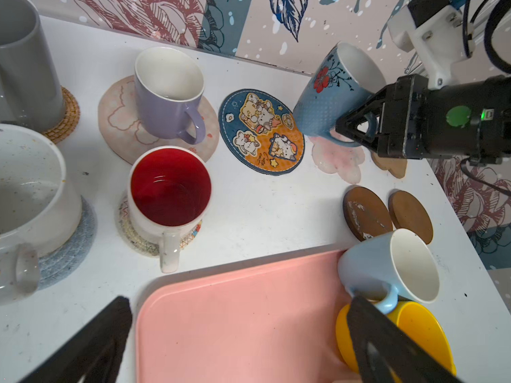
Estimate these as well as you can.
- If the gripper closed right now aiming at the yellow cup, on which side of the gripper, from the camera's view, would the yellow cup be left behind, left or right?
- Right.
- If the gripper pulled the yellow cup sideways toward itself, which way would the yellow cup slide, left or right, from the camera's view?
- Left.
